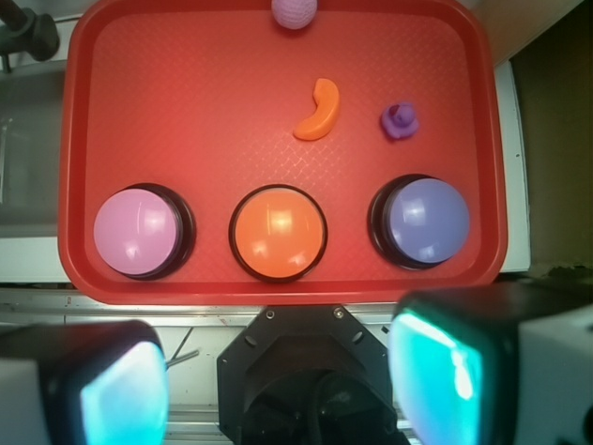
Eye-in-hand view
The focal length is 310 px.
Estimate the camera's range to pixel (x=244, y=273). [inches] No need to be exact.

11 in

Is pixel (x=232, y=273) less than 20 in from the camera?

yes

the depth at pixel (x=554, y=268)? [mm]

291 mm

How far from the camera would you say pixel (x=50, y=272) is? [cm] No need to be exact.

29 cm

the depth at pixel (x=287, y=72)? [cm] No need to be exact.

30 cm

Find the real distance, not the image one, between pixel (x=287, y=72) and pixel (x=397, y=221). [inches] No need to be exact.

7 in

